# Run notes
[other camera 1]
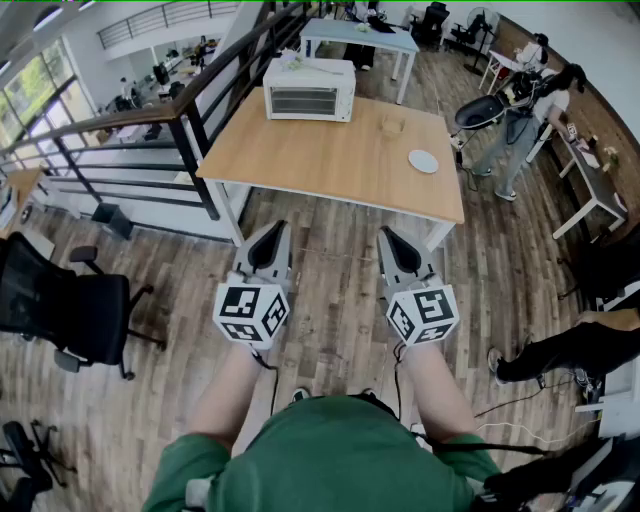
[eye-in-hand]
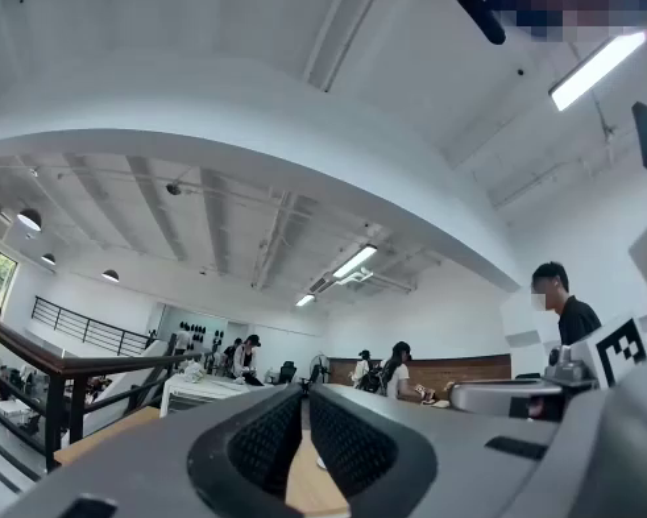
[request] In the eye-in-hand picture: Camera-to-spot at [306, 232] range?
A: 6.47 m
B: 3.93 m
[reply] B
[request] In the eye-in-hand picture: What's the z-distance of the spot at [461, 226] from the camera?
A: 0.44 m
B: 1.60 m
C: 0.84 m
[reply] B
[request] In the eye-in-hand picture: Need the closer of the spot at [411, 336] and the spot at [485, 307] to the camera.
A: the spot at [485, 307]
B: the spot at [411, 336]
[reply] A
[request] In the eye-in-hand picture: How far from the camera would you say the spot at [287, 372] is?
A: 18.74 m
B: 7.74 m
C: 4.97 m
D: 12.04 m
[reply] C
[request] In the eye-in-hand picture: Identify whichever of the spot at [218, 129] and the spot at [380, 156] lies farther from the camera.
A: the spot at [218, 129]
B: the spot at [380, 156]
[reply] B
